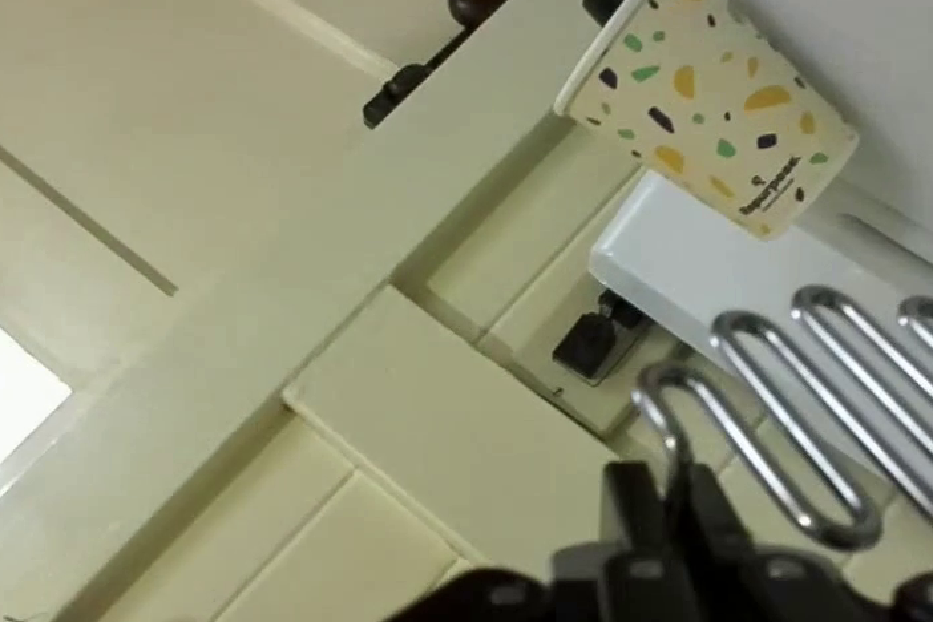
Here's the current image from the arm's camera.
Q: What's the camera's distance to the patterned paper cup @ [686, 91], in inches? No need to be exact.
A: approx. 16 in
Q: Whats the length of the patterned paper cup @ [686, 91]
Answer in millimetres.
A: approx. 114 mm
